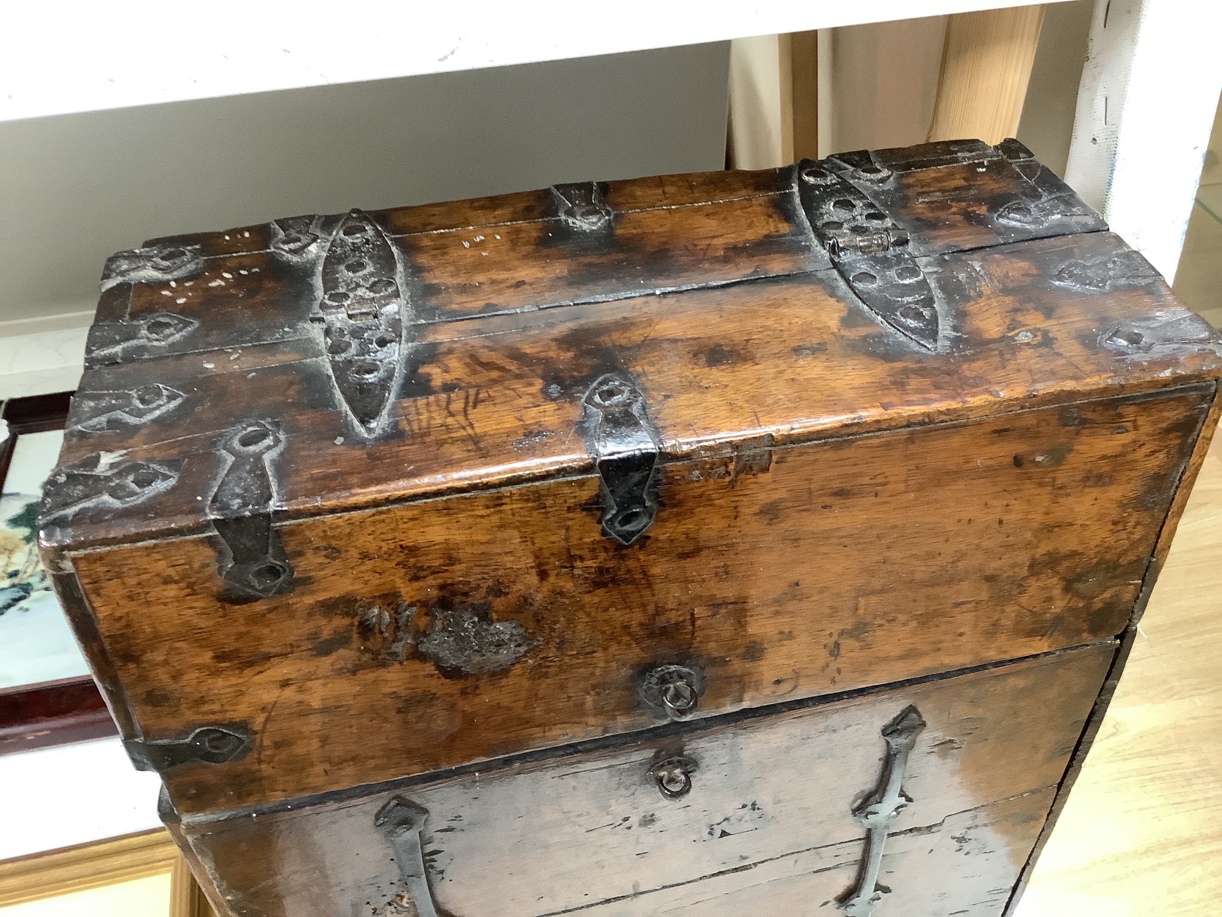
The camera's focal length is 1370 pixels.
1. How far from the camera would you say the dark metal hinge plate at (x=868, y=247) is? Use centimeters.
I'd estimate 84.6 cm.
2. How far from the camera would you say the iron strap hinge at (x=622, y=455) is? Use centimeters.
I'd estimate 72.5 cm.
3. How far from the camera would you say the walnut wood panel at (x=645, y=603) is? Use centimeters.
I'd estimate 78.7 cm.
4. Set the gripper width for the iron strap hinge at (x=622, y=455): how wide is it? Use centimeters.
Close to 3.4 cm.
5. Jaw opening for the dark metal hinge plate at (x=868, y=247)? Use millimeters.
Approximately 47 mm.
